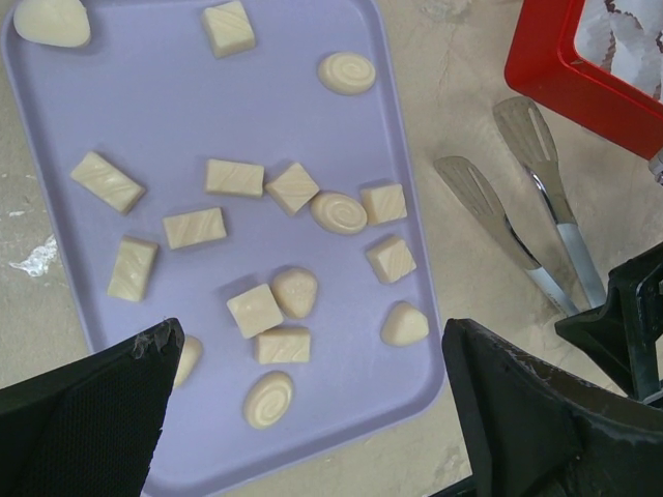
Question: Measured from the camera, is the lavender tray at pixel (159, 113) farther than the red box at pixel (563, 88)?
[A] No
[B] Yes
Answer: [A] No

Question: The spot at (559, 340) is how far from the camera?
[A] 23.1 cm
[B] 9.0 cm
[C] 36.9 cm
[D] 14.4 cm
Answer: [C] 36.9 cm

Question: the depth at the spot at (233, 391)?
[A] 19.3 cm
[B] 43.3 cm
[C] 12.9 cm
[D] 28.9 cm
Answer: [D] 28.9 cm

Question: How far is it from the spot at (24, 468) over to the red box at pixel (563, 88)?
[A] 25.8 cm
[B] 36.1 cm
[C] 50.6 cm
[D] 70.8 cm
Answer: [B] 36.1 cm

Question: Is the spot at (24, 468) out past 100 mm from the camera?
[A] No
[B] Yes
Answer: [A] No

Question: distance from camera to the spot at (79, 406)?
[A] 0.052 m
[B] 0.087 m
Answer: [B] 0.087 m

